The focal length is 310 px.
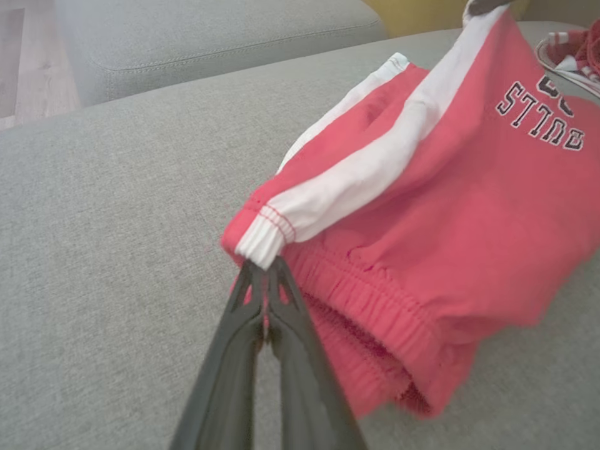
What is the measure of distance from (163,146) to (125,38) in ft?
1.02

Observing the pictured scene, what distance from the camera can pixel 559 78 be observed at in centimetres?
34.1

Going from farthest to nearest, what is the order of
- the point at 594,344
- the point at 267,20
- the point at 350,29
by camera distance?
the point at 350,29
the point at 267,20
the point at 594,344

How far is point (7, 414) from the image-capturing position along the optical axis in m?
0.12

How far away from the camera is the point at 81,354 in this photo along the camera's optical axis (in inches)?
5.38

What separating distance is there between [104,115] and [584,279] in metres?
0.38

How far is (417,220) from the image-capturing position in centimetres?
13.7

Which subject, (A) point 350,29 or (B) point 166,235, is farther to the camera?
(A) point 350,29

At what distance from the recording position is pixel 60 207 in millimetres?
186

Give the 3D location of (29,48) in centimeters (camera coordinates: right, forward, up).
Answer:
(-104.1, 100.3, 68.5)

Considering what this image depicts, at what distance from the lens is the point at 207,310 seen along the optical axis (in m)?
0.15

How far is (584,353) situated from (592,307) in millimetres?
30

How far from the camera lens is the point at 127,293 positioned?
0.512 feet

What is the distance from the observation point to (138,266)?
0.542ft

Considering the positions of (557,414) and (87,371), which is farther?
(557,414)

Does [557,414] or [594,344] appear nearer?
[557,414]

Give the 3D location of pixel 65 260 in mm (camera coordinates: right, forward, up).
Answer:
(-137, 163, -22)

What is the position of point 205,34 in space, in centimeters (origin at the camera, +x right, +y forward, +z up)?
(-13.9, 42.7, 28.4)

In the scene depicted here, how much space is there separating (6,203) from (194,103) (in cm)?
16.8

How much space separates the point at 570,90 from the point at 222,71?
41.9 cm

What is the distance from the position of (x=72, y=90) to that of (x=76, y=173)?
931mm

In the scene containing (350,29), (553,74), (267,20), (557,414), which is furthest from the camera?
(350,29)

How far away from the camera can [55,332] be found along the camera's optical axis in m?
0.14
